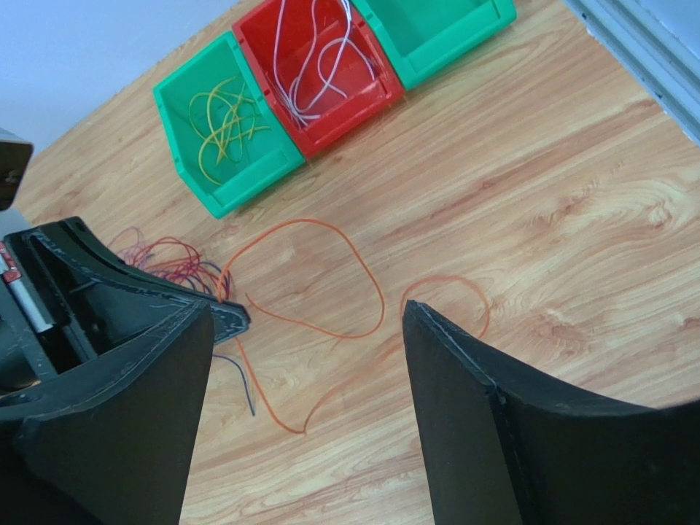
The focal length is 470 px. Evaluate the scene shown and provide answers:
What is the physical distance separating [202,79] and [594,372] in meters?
0.506

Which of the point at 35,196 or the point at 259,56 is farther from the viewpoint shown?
the point at 35,196

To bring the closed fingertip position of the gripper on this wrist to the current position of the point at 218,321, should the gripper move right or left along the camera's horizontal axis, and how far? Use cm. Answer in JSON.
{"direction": "left", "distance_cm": 6.0}

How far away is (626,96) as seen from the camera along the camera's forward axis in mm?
419

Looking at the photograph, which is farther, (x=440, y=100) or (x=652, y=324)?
(x=440, y=100)

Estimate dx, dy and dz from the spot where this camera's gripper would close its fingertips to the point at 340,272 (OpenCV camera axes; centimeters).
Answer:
(0.4, -0.7, 31.8)

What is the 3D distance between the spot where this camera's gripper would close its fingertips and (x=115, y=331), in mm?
152

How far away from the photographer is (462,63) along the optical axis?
0.489 meters

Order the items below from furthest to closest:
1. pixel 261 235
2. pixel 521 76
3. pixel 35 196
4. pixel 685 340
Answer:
pixel 35 196
pixel 261 235
pixel 521 76
pixel 685 340

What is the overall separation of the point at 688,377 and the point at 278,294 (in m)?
0.343

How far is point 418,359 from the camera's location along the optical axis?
0.433 feet

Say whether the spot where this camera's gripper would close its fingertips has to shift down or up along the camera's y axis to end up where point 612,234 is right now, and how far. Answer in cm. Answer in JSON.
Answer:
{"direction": "up", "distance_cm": 3.9}

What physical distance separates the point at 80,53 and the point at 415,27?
18.58 inches

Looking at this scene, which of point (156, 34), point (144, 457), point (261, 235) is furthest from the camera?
point (156, 34)

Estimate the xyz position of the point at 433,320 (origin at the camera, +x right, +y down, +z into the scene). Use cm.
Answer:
(2.1, 1.5, 12.5)

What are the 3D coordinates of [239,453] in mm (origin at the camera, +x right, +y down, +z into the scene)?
(-108, 185, 448)

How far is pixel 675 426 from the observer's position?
0.045 metres

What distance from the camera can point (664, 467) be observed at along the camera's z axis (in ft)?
0.154

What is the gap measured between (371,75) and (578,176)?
24.0 centimetres

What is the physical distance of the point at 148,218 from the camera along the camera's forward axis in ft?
1.947

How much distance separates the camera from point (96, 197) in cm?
64.7

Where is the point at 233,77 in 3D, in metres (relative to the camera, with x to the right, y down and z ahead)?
(-0.143, -0.226, 0.562)

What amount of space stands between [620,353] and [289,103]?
0.409 m

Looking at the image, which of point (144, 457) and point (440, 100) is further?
point (440, 100)

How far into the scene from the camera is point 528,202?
0.422m

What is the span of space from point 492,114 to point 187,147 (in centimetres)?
32.5

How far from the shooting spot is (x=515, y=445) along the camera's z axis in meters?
0.071
